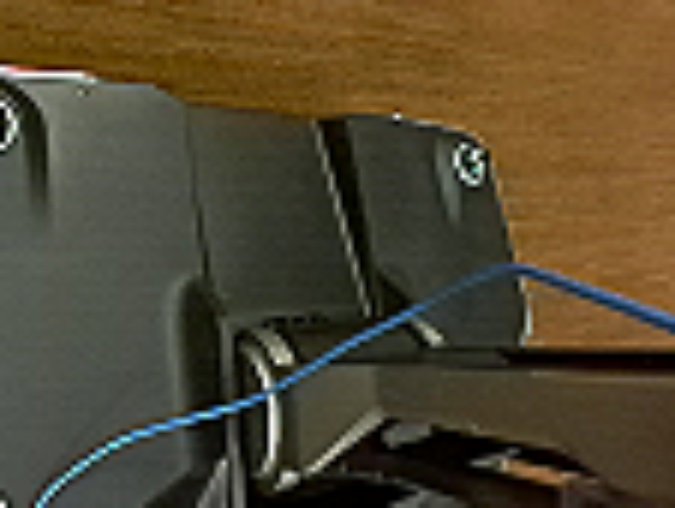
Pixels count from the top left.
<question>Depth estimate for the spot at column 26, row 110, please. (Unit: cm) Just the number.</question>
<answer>42.9</answer>
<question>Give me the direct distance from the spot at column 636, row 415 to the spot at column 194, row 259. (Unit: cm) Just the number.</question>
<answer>35.8</answer>
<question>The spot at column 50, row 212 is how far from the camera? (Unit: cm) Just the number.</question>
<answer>42.4</answer>
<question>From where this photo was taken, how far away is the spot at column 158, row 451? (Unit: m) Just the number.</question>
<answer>0.413</answer>
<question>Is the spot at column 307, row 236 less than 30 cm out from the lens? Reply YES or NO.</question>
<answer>NO</answer>
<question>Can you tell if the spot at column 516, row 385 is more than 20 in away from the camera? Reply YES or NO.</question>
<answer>NO</answer>
